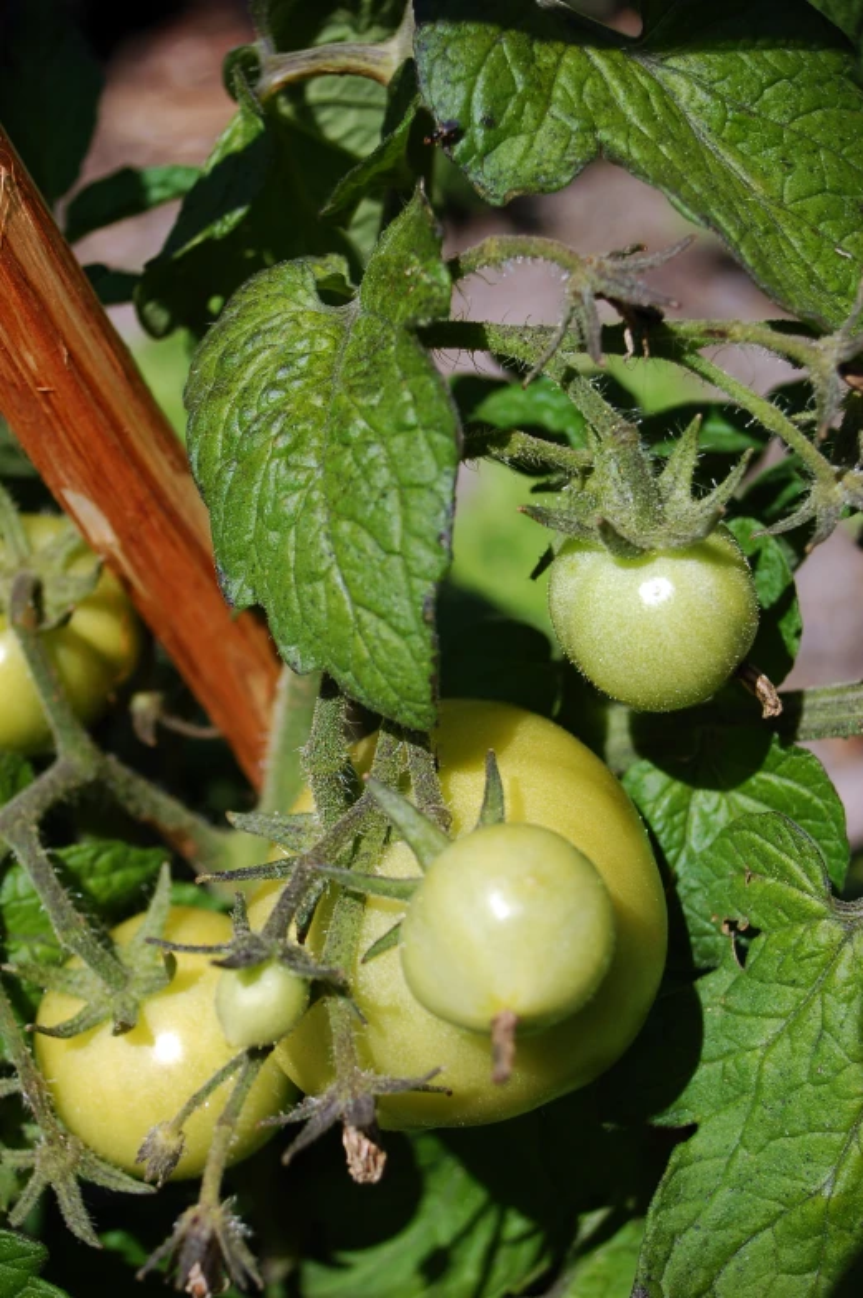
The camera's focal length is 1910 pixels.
Q: What gripper opening do I need for the small green tomato at (507,929) (inches)?
A: 1.1 in
Q: Please work out how wide the tomato calyx at (638,494) is. Measure in inches.
A: 1.2 in
Q: Please compare the tomato calyx at (638,494) and the shaded leaf at (255,211) and say which is nearer to the camera.
A: The tomato calyx
Q: Planning a pinch grasp on the shaded leaf at (255,211): how wide is it (inches)?
A: 1.3 in
Q: What's the z-distance of the small green tomato at (507,929) from the camera (inches)?
A: 9.1 in
Q: Could a parallel gripper set to 1 in close around the large green tomato at (462,1052)? Reply YES or NO.
A: NO
